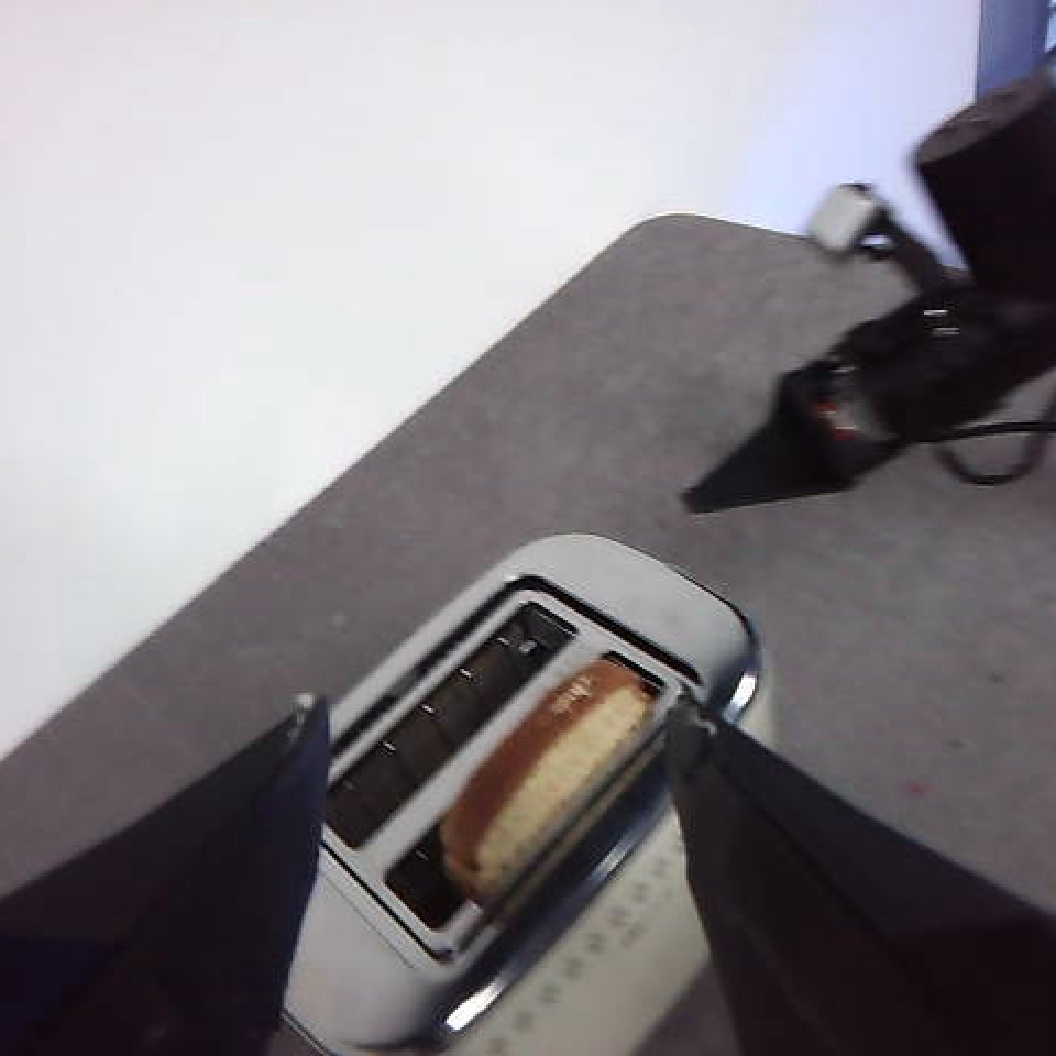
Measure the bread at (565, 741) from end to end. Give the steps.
True size ≈ 11.7 cm
Endpoints: (449, 876), (629, 668)
Size in pixels = √((629 − 449)² + (876 − 668)²) = 275 px
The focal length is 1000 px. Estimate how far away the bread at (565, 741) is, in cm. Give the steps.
Distance = focal length × true size ÷ size in pixels = 1000 × 11.7 ÷ 275 = 42.5 cm
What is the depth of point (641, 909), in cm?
41.7
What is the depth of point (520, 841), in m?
0.399
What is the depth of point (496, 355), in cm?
95.3
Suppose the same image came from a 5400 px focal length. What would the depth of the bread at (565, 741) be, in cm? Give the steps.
Distance = focal length × true size ÷ size in pixels = 5400 × 11.7 ÷ 275 = 229.7 cm
